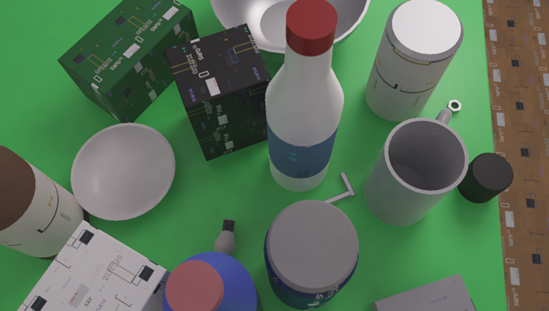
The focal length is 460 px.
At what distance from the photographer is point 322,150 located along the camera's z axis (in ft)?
1.251

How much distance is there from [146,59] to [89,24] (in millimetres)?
150

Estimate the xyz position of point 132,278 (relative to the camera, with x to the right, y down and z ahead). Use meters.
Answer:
(-0.094, 0.082, 0.305)

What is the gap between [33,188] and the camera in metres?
0.356

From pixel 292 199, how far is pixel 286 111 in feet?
0.508

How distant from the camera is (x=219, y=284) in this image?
249 millimetres

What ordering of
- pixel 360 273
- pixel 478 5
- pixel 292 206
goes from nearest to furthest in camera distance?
1. pixel 292 206
2. pixel 360 273
3. pixel 478 5

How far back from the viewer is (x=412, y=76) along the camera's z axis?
41.0 centimetres

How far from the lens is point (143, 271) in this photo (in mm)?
307

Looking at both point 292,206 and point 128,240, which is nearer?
point 292,206

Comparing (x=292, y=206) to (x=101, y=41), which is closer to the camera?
(x=292, y=206)

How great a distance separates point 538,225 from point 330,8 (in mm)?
1258

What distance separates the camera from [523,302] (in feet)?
3.938

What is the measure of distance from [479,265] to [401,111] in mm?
166

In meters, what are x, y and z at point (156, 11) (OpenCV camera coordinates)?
(-0.120, -0.146, 0.468)

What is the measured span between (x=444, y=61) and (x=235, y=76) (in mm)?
178

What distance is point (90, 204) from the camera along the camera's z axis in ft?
1.468

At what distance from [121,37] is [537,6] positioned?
1.572 meters

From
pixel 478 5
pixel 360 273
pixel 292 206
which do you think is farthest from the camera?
pixel 478 5

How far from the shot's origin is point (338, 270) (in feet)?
1.003

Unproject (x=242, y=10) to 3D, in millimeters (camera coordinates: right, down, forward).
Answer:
(-37, -170, 538)

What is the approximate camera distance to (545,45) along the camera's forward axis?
150.4 cm
